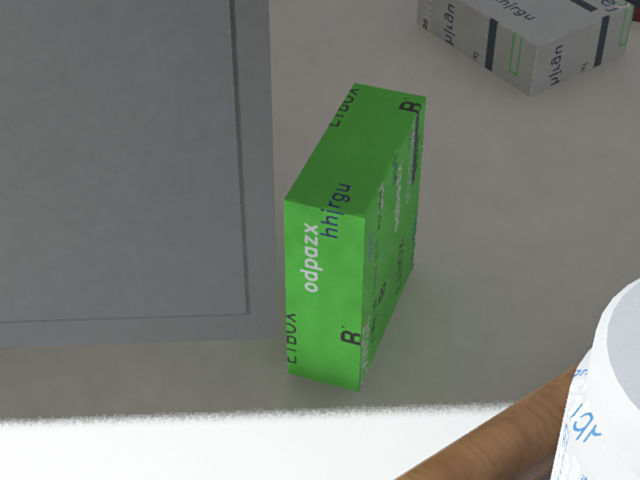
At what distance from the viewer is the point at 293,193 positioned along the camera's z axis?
0.38m

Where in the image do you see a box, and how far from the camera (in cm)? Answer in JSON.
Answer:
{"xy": [352, 234], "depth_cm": 37.2}

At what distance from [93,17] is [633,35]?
41.8 cm

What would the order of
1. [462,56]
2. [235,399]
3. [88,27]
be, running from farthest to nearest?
[462,56] > [235,399] > [88,27]

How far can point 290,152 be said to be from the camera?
1.749 ft

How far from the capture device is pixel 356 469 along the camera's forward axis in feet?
1.29

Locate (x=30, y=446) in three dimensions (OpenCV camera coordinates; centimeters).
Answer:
(-10.1, 7.2, 40.1)

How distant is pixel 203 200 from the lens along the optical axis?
29.8 centimetres

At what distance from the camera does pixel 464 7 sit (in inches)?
22.93

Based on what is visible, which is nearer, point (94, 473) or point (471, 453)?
point (471, 453)

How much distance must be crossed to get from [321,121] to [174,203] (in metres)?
0.26

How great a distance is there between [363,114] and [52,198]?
145 millimetres

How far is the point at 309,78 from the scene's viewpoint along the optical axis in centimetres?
58.1

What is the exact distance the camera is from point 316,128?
548 mm

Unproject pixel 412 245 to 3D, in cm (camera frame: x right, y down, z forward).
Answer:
(3.7, 0.2, 45.9)

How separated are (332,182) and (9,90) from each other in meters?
0.13

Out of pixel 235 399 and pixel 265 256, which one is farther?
pixel 235 399

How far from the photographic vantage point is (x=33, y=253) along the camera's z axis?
307mm
